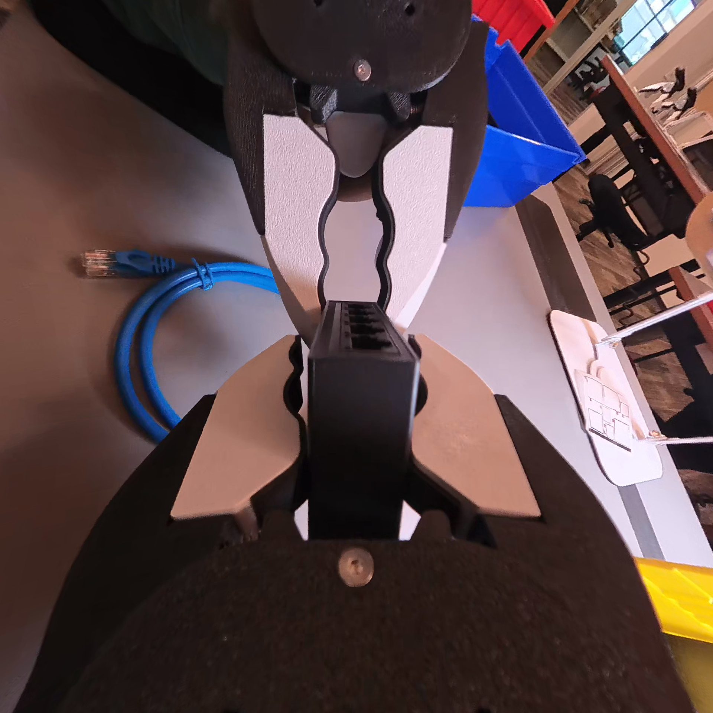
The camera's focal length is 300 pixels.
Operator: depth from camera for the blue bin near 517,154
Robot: 12.4 in.
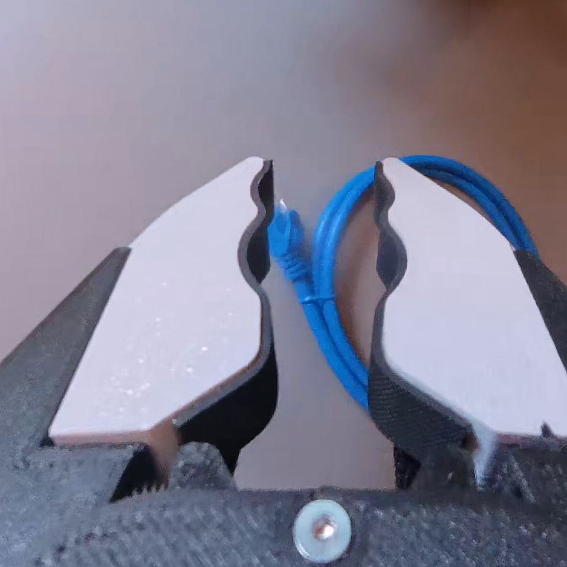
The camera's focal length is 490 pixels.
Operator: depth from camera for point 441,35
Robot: 9.5 in.
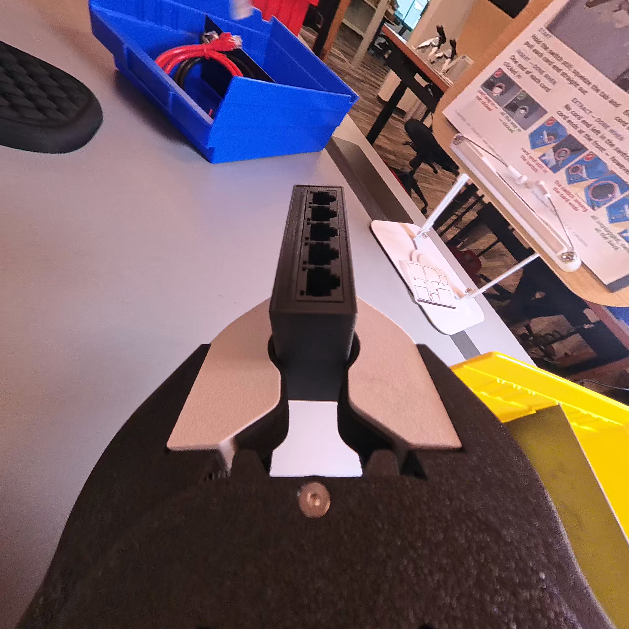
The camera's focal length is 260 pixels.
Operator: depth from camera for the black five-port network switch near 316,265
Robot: 3.4 in.
